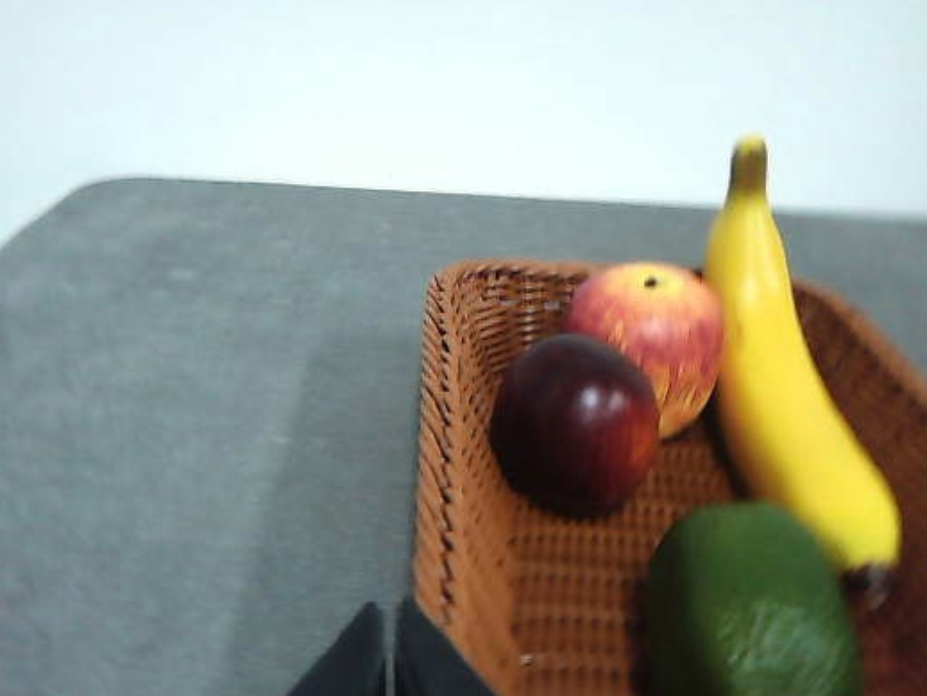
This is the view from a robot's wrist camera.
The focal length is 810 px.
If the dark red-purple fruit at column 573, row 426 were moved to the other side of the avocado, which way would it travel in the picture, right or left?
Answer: right
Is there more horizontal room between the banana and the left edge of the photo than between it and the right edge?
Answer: yes
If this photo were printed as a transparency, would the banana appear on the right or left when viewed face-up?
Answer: right
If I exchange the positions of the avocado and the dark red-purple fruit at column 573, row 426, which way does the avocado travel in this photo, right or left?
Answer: left
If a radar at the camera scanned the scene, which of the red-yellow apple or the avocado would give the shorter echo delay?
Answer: the avocado
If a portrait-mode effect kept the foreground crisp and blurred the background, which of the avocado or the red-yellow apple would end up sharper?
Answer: the avocado
